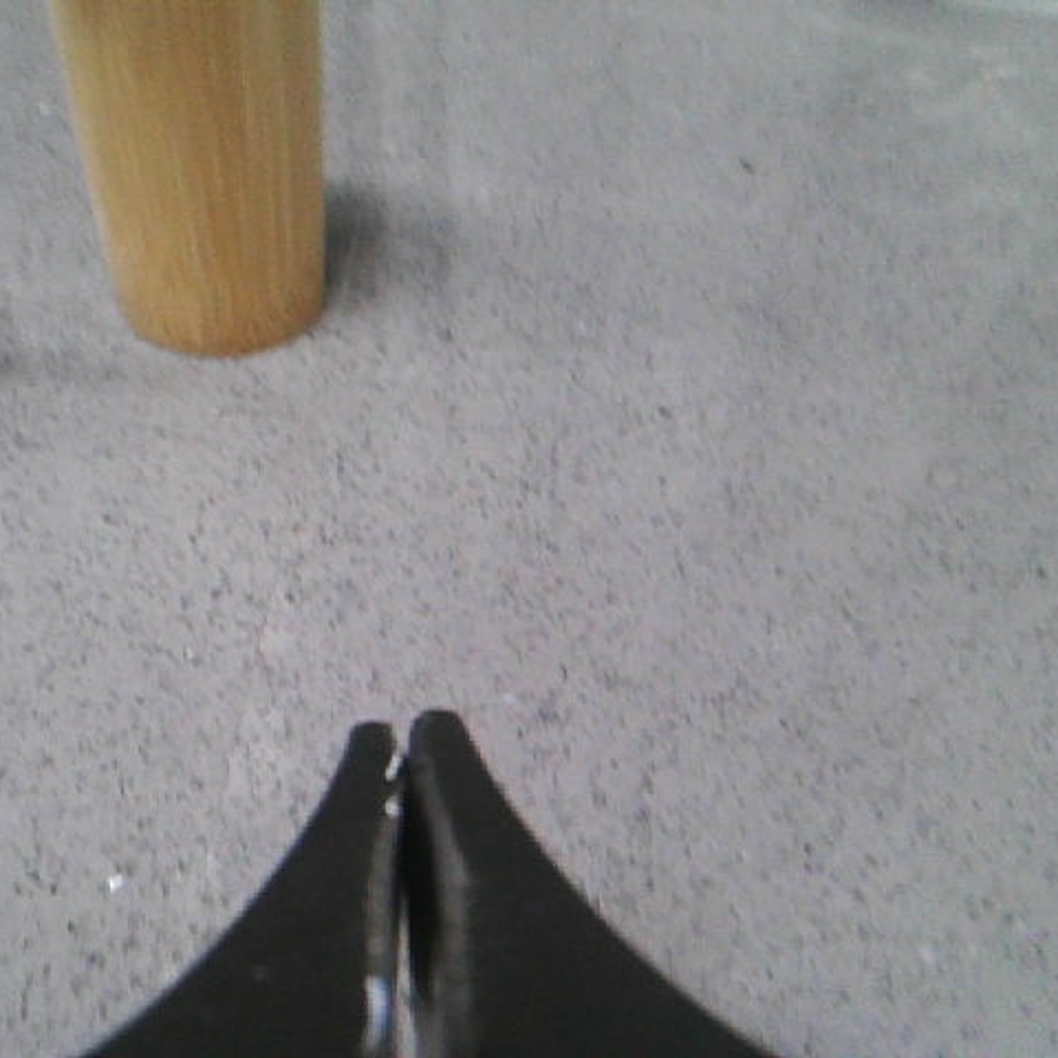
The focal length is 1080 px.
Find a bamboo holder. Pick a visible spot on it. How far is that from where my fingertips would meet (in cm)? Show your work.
Where the fingertips would meet: pixel (430, 801), depth ≈ 11.7 cm
Bamboo holder: pixel (197, 93), depth ≈ 31.6 cm
Ahead = object depth − fingertip depth = 31.6 − 11.7 = 19.9 cm
Right of the fingertips ≈ -6.2 cm
Down from the fingertips ≈ -15.0 cm
Total distance = √(ahead² + right² + down²) = √(19.9² + (-6.2)² + (-15.0)²) = 25.7 cm
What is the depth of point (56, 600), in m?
0.317
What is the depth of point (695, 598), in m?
0.326
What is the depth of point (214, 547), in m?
0.332
